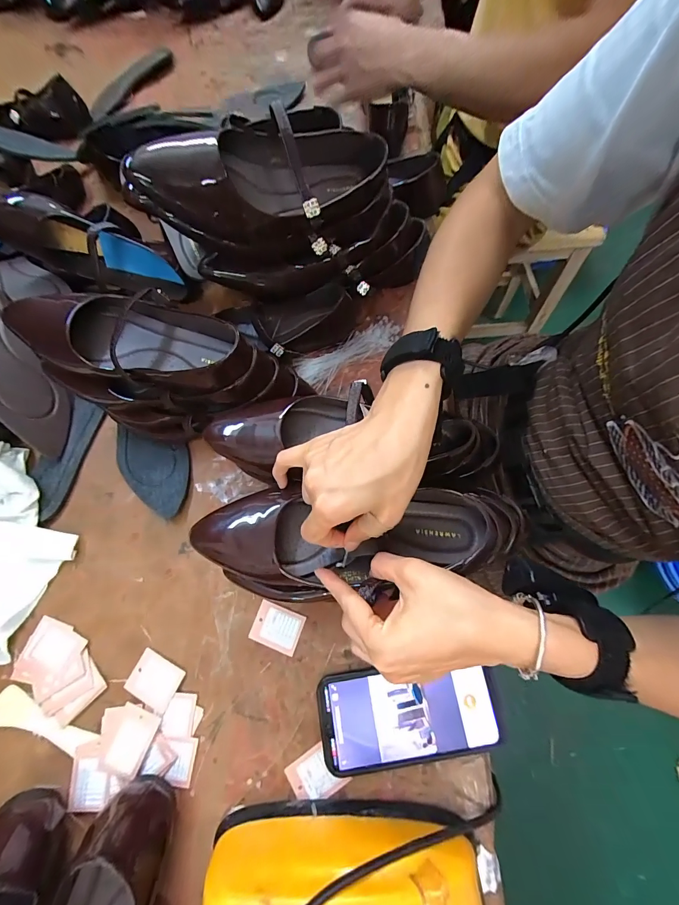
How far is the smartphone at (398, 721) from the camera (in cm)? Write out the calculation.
Edge pixels: (320, 731), (495, 702)
Actual size parallel to the image plane ≈ 16.6 cm
Size in pixels = √((495 − 320)² + (731 − 702)²) = 177 px
Focal length ≈ 350 px
Distance = focal length × actual size / size in pixels = 350 × 16.6 / 177 = 32.8 cm
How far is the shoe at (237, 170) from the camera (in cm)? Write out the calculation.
Edge pixels: (139, 210), (379, 136)
Actual size parallel to the image plane ≈ 24.3 cm
Size in pixels = √((379 − 139)² + (210 − 136)²) = 251 px
Distance = focal length × actual size / size in pixels = 350 × 24.3 / 251 = 33.9 cm
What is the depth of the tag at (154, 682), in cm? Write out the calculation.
Edge pixels: (169, 660), (143, 703)
Actual size parallel to the image plane ≈ 5.0 cm
Size in pixels = √((169 − 143)² + (703 − 660)²) = 50 px
Distance = focal length × actual size / size in pixels = 350 × 5.0 / 50 = 35.0 cm
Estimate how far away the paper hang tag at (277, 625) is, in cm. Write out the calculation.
Edge pixels: (254, 619), (300, 638)
Actual size parallel to the image plane ≈ 5.1 cm
Size in pixels = √((300 − 254)² + (638 − 619)²) = 50 px
Distance = focal length × actual size / size in pixels = 350 × 5.1 / 50 = 35.7 cm
